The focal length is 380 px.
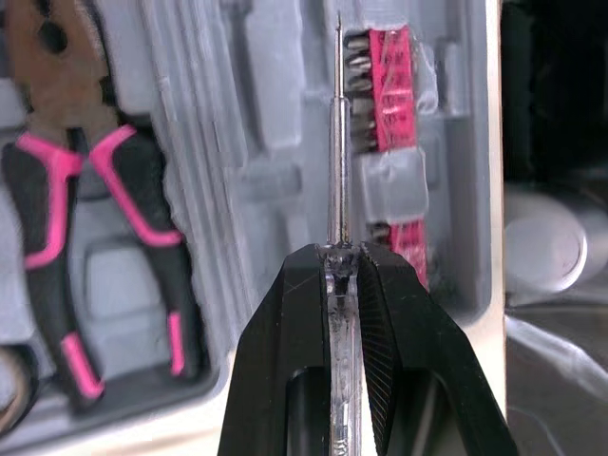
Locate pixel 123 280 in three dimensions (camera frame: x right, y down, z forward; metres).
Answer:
(-0.066, 0.020, 0.135)

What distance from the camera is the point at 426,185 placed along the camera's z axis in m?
0.160

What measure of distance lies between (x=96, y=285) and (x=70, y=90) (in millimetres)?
67

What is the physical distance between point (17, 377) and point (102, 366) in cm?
2.7

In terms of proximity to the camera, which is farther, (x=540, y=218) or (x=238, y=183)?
(x=540, y=218)

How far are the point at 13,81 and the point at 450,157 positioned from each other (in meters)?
0.169

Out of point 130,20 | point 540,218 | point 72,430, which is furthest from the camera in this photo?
point 540,218

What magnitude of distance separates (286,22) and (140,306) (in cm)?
11.7

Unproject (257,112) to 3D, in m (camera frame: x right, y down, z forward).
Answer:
(-0.017, -0.043, 0.139)

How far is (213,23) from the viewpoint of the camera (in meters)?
0.128

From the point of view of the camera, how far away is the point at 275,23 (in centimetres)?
13.3

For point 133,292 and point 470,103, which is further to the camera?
point 470,103

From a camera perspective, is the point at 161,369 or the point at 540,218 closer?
the point at 161,369

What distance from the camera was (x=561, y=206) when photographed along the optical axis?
0.286 metres

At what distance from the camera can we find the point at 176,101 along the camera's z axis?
12.8cm

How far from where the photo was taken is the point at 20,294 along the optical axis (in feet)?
0.414

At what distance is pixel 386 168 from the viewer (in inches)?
6.20

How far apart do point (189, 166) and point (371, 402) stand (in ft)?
0.326

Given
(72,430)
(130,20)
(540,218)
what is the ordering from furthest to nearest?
(540,218), (72,430), (130,20)

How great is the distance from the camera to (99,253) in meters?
0.131

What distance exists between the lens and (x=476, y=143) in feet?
0.555

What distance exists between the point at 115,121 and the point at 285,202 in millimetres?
67

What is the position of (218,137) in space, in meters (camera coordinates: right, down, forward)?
(-0.031, -0.032, 0.135)
